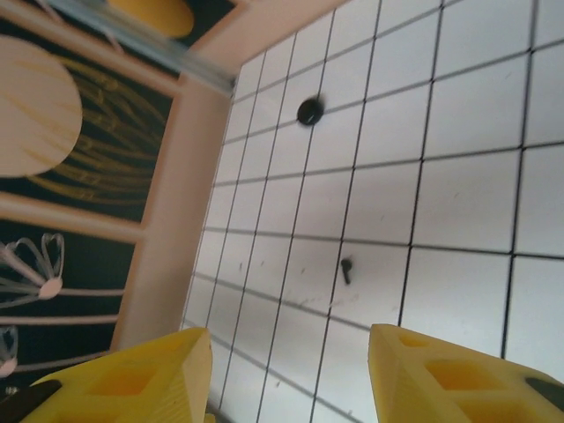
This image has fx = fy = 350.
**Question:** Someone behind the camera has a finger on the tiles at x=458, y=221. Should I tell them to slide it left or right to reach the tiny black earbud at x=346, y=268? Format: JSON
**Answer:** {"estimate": "left"}

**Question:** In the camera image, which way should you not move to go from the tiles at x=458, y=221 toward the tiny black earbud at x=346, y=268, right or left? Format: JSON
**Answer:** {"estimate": "right"}

